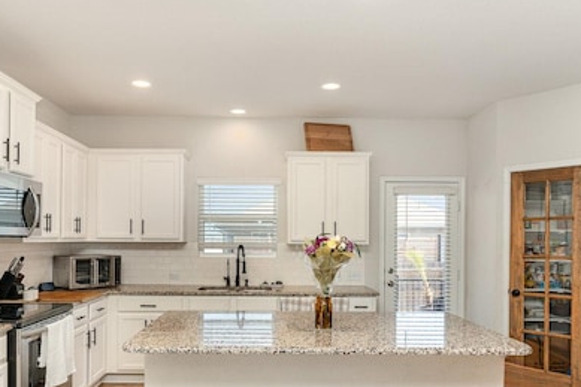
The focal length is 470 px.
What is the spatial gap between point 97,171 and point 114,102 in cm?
73

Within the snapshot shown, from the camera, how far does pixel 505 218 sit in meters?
4.73

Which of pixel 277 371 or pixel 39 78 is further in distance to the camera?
pixel 39 78

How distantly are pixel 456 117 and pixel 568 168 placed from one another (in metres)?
1.40

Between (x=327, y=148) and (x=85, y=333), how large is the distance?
10.1 feet

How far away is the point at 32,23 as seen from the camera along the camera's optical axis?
122 inches

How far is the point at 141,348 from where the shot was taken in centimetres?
217

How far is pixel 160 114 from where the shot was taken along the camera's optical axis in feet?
17.4

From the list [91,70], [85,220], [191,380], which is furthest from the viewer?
[85,220]

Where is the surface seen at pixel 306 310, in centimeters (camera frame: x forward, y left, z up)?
(360, -12, -91)

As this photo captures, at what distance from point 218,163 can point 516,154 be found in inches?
121

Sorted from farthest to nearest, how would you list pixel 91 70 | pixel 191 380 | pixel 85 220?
pixel 85 220 > pixel 91 70 > pixel 191 380

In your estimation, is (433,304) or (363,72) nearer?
(363,72)

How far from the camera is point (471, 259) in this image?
5.28m

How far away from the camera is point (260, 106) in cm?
500

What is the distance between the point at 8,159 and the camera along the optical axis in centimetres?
321

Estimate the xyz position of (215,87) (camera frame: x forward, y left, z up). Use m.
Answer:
(4.36, 0.68, 0.94)

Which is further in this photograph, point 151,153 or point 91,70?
point 151,153

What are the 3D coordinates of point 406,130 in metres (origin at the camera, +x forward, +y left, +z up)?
(5.57, -1.32, 0.70)

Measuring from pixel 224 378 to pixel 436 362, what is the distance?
3.90 feet

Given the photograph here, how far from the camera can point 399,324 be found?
283cm

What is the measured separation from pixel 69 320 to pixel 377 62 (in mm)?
3016

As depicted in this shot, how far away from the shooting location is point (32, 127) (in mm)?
3547
